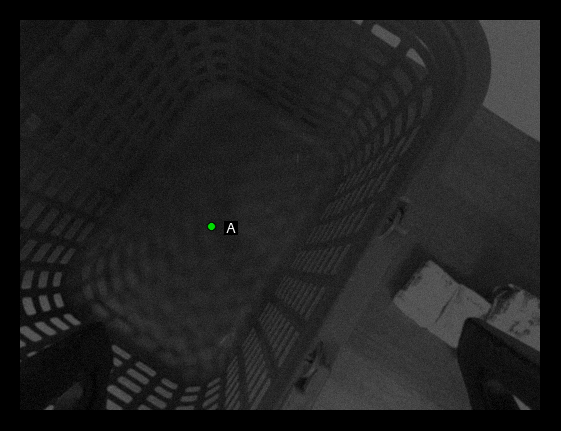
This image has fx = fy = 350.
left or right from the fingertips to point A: left
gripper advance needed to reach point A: 34 cm
